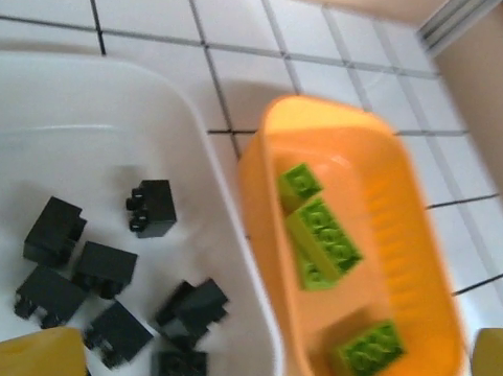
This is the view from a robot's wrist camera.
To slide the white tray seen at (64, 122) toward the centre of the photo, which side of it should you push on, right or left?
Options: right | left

left

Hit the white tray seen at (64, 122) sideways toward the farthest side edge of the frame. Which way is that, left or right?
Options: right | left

right

